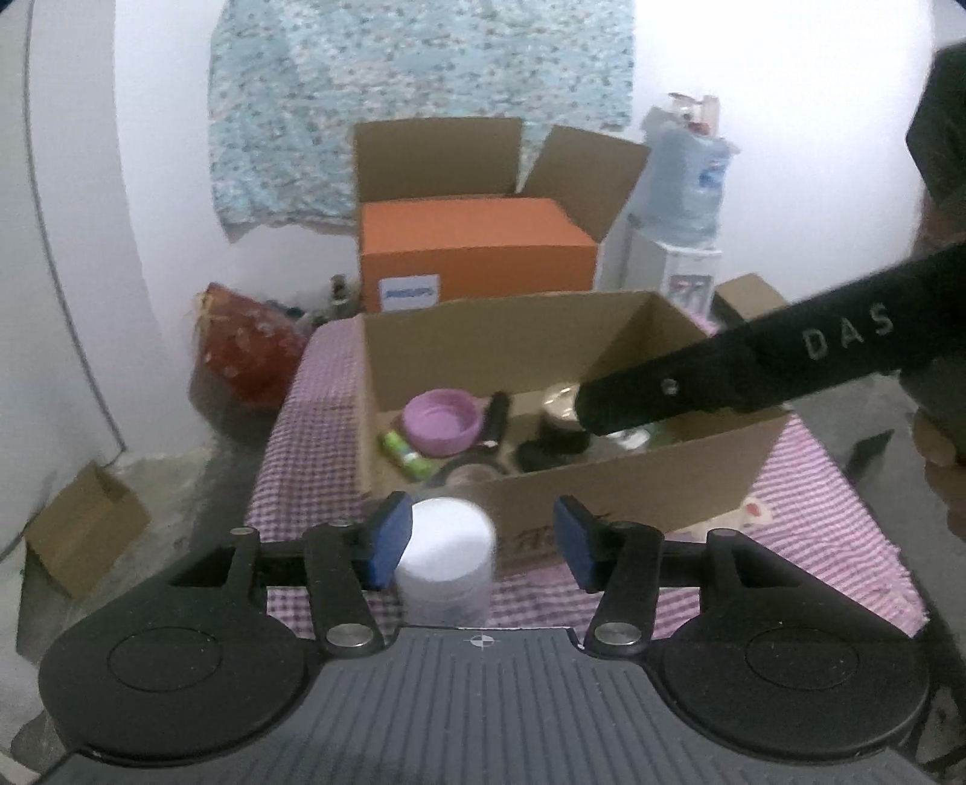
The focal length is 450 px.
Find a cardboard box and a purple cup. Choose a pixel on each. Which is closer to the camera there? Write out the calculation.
Cardboard box: pixel (447, 227), depth ≈ 76.3 cm
Purple cup: pixel (441, 421), depth ≈ 42.9 cm
Compare the depths: 42.9 < 76.3
Answer: purple cup
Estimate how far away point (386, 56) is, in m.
1.031
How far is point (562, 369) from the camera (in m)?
0.474
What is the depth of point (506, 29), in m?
1.042
